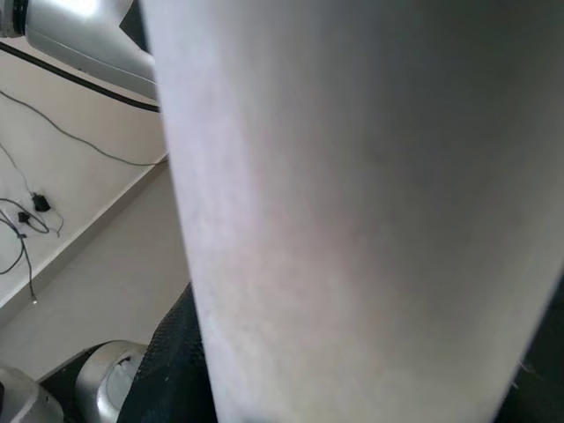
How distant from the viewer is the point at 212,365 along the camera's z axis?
0.065m

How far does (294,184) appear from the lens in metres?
0.046

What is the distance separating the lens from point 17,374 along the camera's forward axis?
0.321 metres

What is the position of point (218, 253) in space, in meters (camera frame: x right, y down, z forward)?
(-0.010, 0.007, 0.055)

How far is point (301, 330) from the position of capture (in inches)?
2.14

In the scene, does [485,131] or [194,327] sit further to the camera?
[194,327]

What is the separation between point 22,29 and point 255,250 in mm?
256

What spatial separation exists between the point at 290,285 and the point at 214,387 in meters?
0.030

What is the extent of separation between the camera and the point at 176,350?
0.064 metres

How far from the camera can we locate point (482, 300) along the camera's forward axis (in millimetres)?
51

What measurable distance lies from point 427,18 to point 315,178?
2.1 centimetres

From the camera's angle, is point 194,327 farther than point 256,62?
Yes

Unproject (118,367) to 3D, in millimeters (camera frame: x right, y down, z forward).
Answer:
(-166, 160, 361)

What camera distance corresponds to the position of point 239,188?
4.8 centimetres

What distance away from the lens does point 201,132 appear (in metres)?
0.048

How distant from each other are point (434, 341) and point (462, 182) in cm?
2.5

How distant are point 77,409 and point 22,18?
1.108 ft

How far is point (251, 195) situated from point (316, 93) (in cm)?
1.6

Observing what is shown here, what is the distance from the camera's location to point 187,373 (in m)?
0.063

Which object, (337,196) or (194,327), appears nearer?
(337,196)

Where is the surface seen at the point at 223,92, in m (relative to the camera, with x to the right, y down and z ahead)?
(-0.007, -0.014, 0.044)
